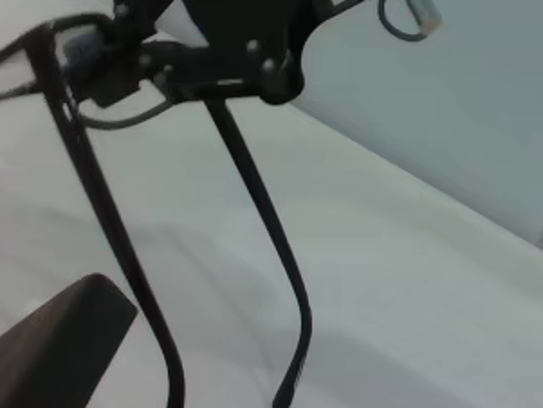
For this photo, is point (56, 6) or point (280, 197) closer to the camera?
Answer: point (280, 197)
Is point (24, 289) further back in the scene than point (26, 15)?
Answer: no
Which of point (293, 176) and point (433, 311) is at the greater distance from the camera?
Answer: point (293, 176)
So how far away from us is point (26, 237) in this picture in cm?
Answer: 48.0
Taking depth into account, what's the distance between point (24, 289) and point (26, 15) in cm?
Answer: 35.8
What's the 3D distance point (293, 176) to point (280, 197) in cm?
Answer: 5.1
